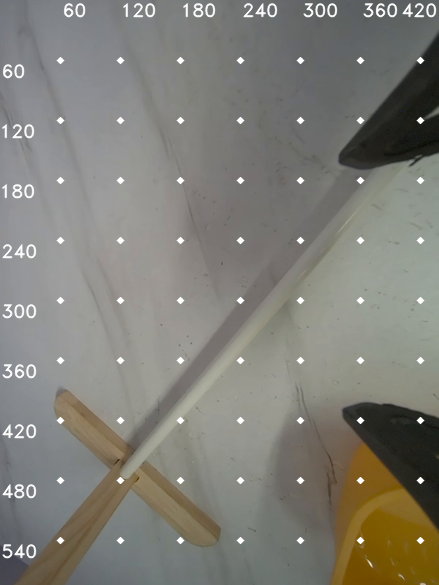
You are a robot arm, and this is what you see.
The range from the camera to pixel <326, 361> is 20.7 cm.
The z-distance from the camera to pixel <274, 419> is 22.8 cm.
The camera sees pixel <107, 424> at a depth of 28.7 cm.
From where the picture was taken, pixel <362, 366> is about 20.0 cm away.
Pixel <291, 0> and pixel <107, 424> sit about 41.8 cm from each other.
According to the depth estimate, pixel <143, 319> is 25.0 cm from the camera.
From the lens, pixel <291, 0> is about 17.4 cm away.
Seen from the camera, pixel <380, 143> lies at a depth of 8.0 cm.
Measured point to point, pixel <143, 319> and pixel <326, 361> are 16.4 cm apart.
